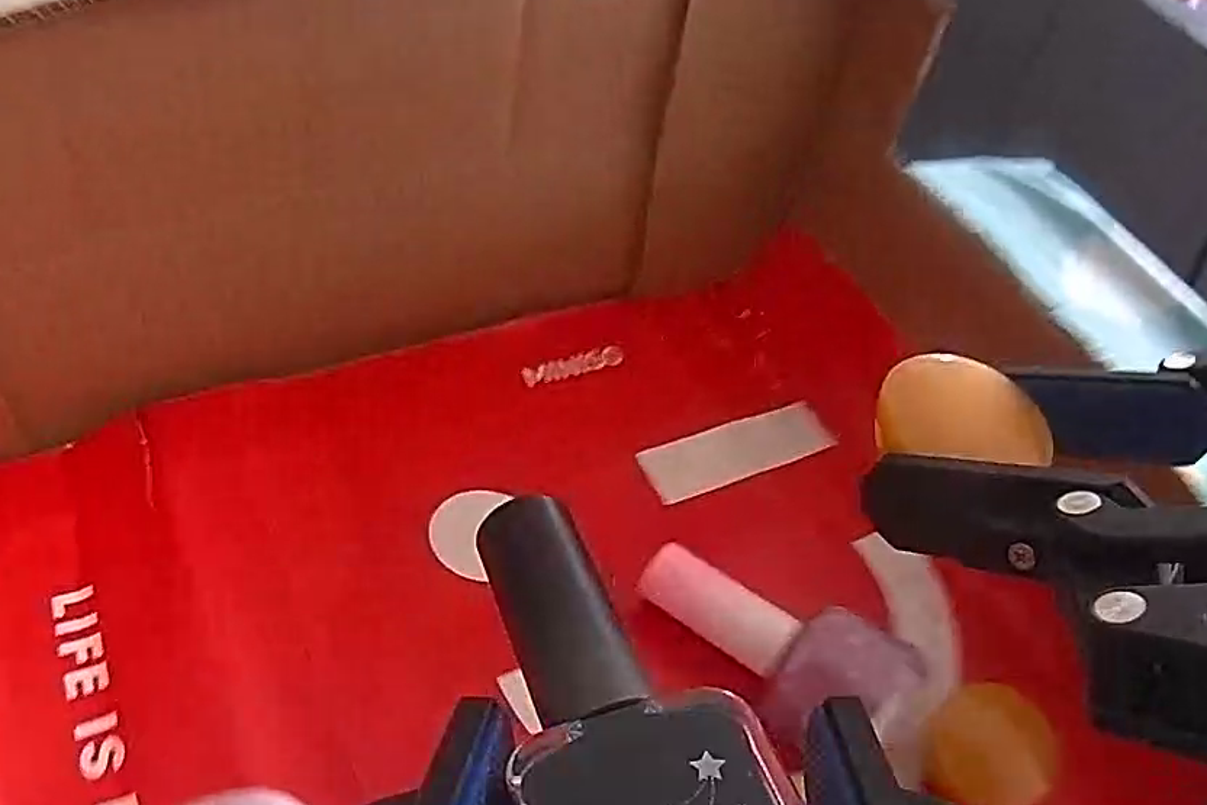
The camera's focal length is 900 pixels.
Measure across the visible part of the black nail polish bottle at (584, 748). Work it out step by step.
True span ~ 3.0 cm
Edges: (508, 781), (722, 690)
Span in pixels = sqrt((722 - 508)**2 + (781 - 690)**2) = 233 px
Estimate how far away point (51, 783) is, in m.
0.175
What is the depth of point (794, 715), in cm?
21.5
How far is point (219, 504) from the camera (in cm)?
23.0
